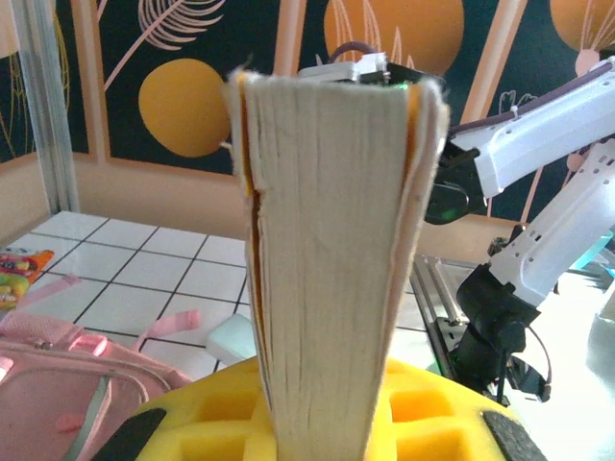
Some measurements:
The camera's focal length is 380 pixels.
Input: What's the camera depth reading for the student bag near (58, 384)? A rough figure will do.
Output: 34cm
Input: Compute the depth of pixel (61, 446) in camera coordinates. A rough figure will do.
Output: 29cm
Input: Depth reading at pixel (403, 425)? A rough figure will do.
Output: 6cm
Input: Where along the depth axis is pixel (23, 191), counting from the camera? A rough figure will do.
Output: 70cm
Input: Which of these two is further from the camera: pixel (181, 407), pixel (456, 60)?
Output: pixel (456, 60)
